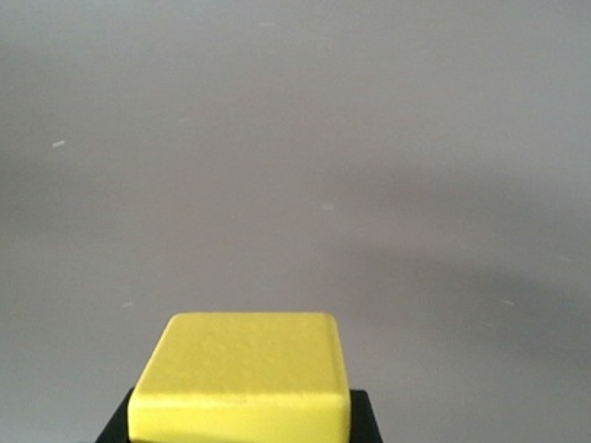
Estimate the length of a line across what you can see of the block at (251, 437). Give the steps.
Actual size ≈ 4.8 cm
Edge pixels: (131, 437), (348, 437)
Apparent size = 348 − 131 = 217 px
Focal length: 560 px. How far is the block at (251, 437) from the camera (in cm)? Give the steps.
Distance from the camera = focal length × actual size ÷ apparent size = 560 × 4.8 ÷ 217 = 12.4 cm
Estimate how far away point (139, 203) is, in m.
0.454
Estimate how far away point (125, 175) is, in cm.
44.8
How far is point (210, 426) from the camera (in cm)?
12.1
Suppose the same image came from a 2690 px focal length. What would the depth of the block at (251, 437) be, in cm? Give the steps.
Distance from the camera = focal length × actual size ÷ apparent size = 2690 × 4.8 ÷ 217 = 59.5 cm
